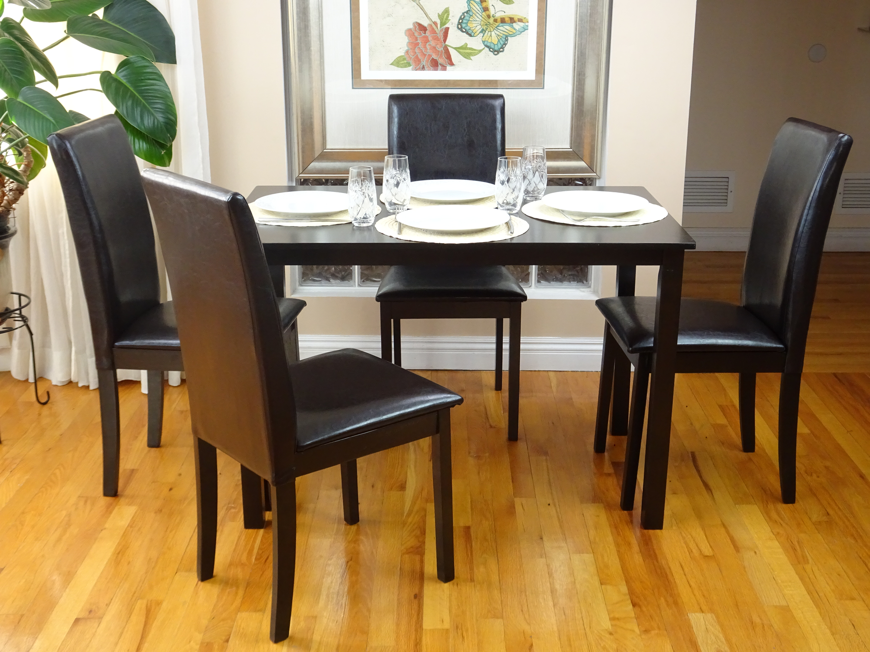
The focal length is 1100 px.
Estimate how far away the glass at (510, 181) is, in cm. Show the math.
Edges: (510, 156), (508, 213)
Physical span ≈ 14.5 cm
Span in the image = √((510 - 508)² + (213 - 156)²) = 57 px
Distance = focal length × physical span / span in the image = 1100 × 14.5 / 57 = 279.8 cm
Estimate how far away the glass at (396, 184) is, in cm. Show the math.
Edges: (396, 154), (396, 214)
Physical span ≈ 15.1 cm
Span in the image = 214 - 154 = 60 px
Distance = focal length × physical span / span in the image = 1100 × 15.1 / 60 = 276.8 cm
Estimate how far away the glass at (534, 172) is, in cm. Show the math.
Edges: (533, 145), (536, 199)
Physical span ≈ 14.5 cm
Span in the image = √((536 - 533)² + (199 - 145)²) = 54 px
Distance = focal length × physical span / span in the image = 1100 × 14.5 / 54 = 295.4 cm
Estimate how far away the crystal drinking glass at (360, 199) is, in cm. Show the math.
Edges: (361, 165), (362, 226)
Physical span ≈ 14.8 cm
Span in the image = √((362 - 361)² + (226 - 165)²) = 61 px
Distance = focal length × physical span / span in the image = 1100 × 14.8 / 61 = 266.9 cm
